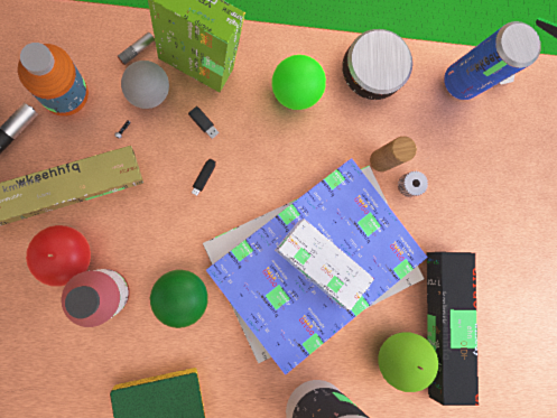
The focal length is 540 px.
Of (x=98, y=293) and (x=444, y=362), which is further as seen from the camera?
(x=444, y=362)

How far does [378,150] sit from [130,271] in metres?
0.339

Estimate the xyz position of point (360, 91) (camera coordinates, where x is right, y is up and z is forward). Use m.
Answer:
(0.104, 0.150, 0.697)

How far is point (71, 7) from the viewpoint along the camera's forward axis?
26.25 inches

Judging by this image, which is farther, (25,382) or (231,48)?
(25,382)

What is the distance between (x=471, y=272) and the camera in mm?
672

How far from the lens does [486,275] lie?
0.720 metres

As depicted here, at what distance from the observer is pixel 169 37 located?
588mm

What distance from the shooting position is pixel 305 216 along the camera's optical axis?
0.663 metres

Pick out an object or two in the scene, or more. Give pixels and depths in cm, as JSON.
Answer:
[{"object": "battery", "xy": [136, 48], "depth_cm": 66.1}, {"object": "book", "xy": [291, 296], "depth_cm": 65.2}, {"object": "cylinder", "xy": [393, 154], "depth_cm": 63.1}, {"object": "gear", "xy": [411, 180], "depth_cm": 69.2}]

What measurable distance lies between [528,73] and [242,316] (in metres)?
0.508

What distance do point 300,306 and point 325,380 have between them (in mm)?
103

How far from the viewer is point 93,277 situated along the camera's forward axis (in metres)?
0.540

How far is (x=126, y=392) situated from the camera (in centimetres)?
60.7

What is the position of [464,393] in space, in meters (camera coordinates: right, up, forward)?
(0.220, -0.219, 0.658)

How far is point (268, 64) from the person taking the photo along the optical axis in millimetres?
700

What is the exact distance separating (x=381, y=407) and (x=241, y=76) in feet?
1.480
